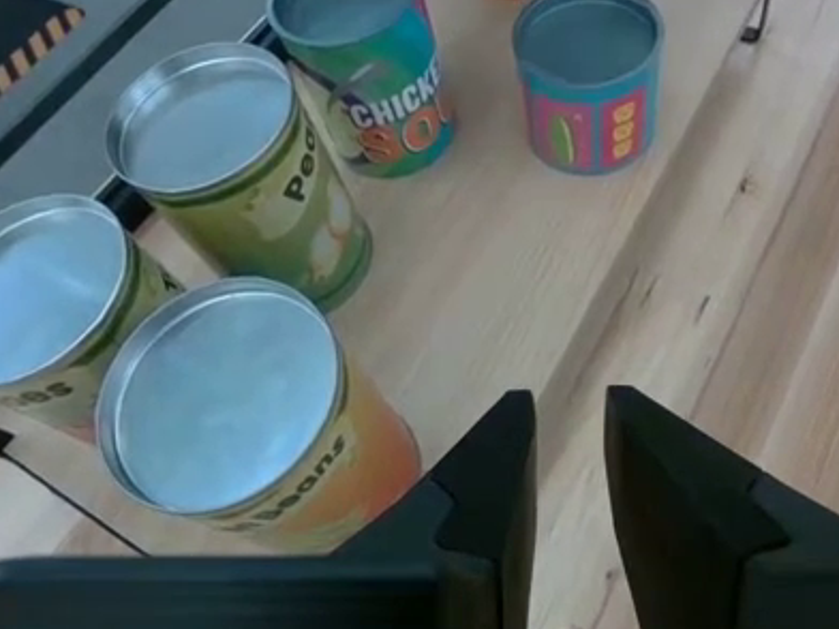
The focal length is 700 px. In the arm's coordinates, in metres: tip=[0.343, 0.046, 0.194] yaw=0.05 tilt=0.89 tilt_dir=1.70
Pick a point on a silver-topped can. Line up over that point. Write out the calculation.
Silver-topped can: pixel (48, 283)
Where the gripper would land: (575, 596)
Offset right in the image: about -0.161 m
Offset up in the image: about 0.076 m
Image right, in the arm's axes = (cos(yaw), sin(yaw)) = (cos(0.05), sin(0.05)) = (0.999, 0.050)
Image up, in the arm's axes = (-sin(yaw), cos(yaw)) = (-0.050, 0.999)
Move = offset right * image right + offset up * image up = -0.161 * (0.999, 0.050) + 0.076 * (-0.050, 0.999) = (-0.165, 0.068) m
Goal = tip + move = (0.343, 0.046) + (-0.165, 0.068) = (0.178, 0.114) m
Distance to move = sqrt((-0.165)^2 + 0.068^2) = 0.178 m
Lined up before moving (within 0.02 m)? 0.178 >= 0.02, so no
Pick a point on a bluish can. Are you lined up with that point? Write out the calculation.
Bluish can: pixel (589, 31)
Where the gripper would land: (575, 596)
Offset right in the image: about 0.018 m
Offset up in the image: about 0.214 m
Image right, in the arm's axes = (cos(yaw), sin(yaw)) = (cos(0.05), sin(0.05)) = (0.999, 0.050)
Image up, in the arm's axes = (-sin(yaw), cos(yaw)) = (-0.050, 0.999)
Move = offset right * image right + offset up * image up = 0.018 * (0.999, 0.050) + 0.214 * (-0.050, 0.999) = (0.007, 0.215) m
Goal = tip + move = (0.343, 0.046) + (0.007, 0.215) = (0.350, 0.261) m
Distance to move = sqrt(0.007^2 + 0.215^2) = 0.215 m
Lined up (within 0.02 m)? 0.215 >= 0.02, so no
